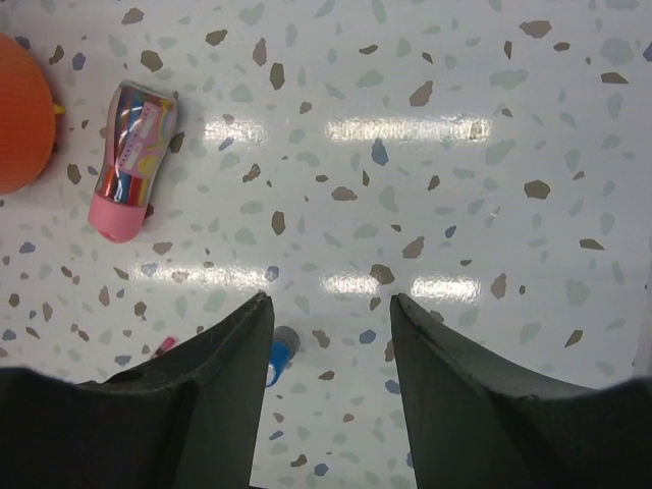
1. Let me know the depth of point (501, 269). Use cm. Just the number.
32.0
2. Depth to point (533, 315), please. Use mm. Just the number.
322
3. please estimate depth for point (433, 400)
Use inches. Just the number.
3.4
